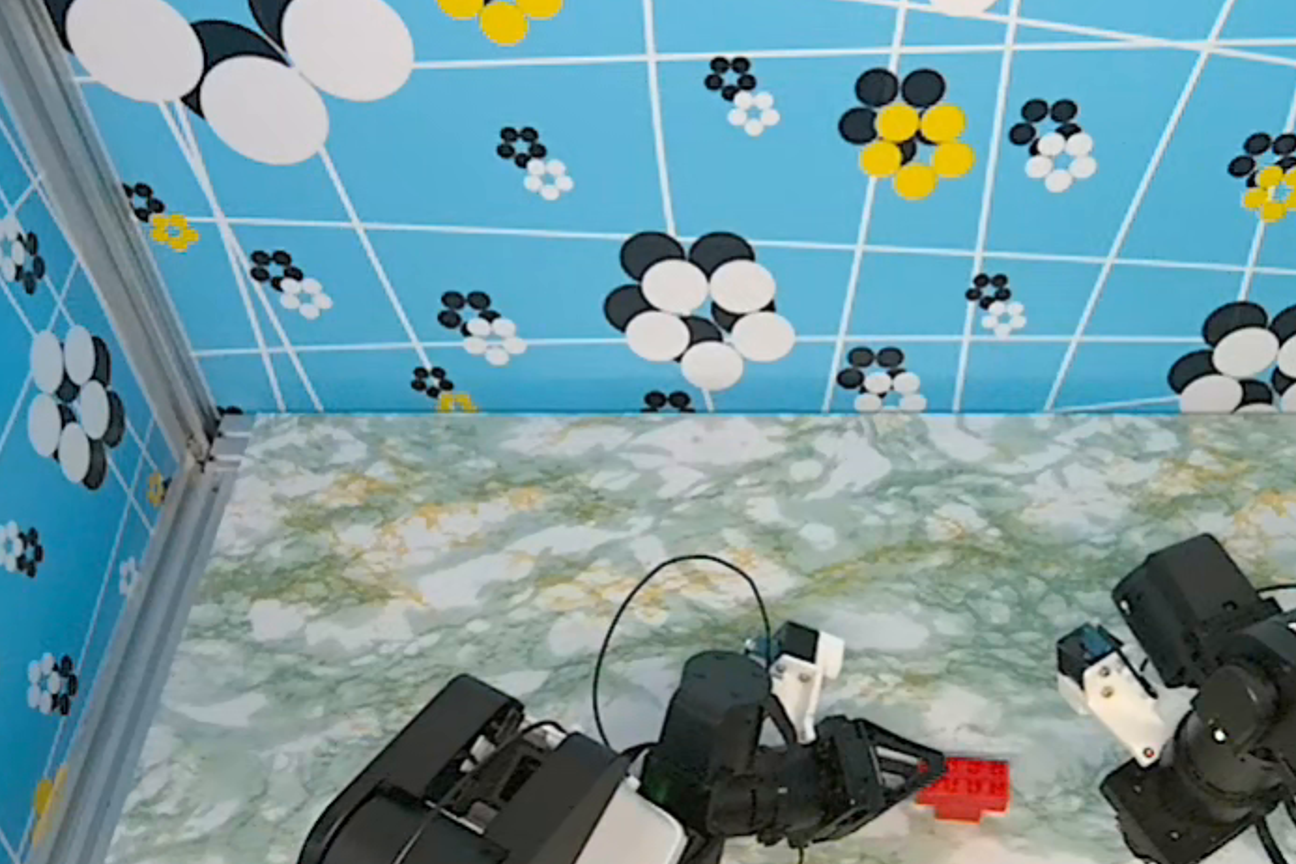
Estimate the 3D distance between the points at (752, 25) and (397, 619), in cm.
53.1
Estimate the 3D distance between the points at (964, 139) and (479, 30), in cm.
37.0
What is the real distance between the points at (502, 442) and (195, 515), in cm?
27.2
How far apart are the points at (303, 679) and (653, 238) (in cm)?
44.5
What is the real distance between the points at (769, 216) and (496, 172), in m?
0.219
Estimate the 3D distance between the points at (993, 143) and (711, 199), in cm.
22.6
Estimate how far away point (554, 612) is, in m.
1.102
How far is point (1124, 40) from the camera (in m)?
0.981
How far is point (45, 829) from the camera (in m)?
1.034
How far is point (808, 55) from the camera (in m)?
0.996
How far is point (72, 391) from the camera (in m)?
1.082
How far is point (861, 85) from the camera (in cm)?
102.1
